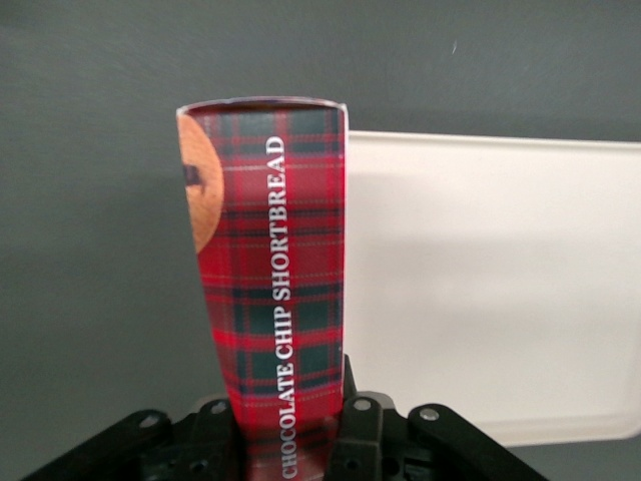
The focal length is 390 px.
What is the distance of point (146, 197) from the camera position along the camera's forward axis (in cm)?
28.8

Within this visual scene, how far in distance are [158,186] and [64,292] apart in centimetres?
10.9

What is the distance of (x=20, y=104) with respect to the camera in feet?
0.870

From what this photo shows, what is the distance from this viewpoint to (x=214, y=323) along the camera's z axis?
0.102 metres

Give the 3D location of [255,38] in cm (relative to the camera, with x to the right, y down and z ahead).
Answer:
(-4.8, -14.8, 27.6)

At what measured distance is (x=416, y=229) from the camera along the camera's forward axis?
0.317 m

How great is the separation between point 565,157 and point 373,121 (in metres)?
0.166

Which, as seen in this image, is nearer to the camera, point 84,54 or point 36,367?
point 84,54

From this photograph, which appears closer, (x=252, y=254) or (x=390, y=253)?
(x=252, y=254)

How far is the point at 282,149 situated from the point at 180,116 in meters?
0.023

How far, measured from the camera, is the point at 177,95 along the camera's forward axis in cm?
27.7

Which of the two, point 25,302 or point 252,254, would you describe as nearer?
point 252,254

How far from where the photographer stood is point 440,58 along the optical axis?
29.4 centimetres

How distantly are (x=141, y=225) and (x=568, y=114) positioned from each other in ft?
1.148

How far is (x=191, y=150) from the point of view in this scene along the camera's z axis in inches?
3.38

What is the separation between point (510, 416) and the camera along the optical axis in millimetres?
363

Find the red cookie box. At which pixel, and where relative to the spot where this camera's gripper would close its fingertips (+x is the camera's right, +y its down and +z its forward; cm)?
[270, 291], offset (-0.1, -4.1, -6.7)

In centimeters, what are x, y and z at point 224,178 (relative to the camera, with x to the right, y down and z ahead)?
(-2.2, -1.5, 8.6)
